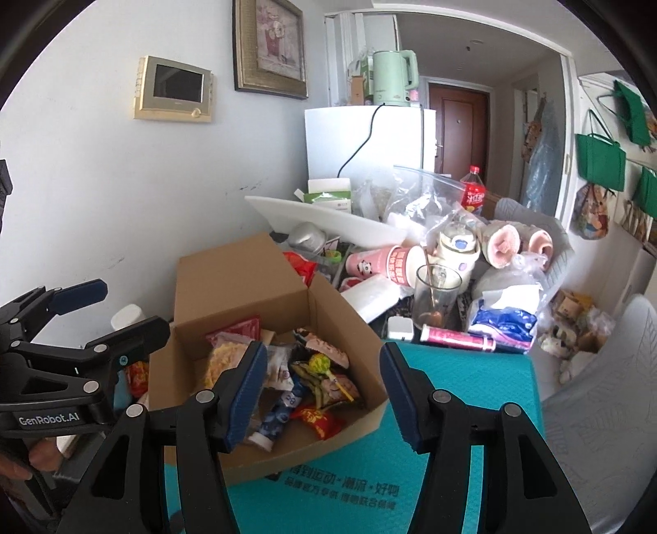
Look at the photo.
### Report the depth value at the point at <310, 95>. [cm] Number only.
102.2

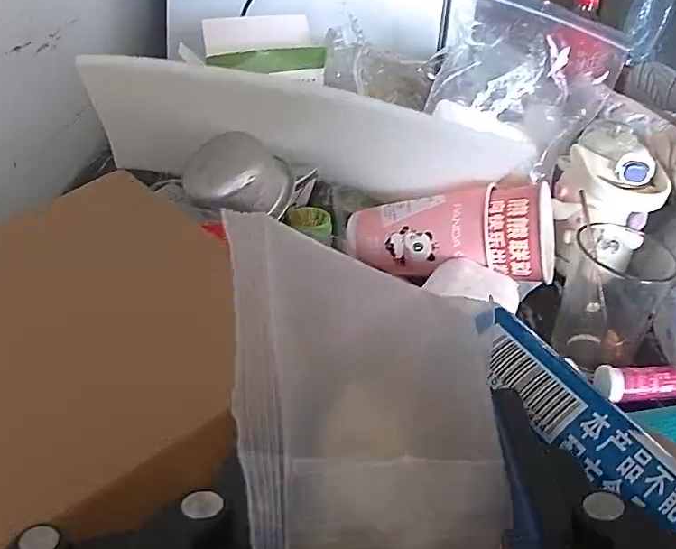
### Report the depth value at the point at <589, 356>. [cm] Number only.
40.6

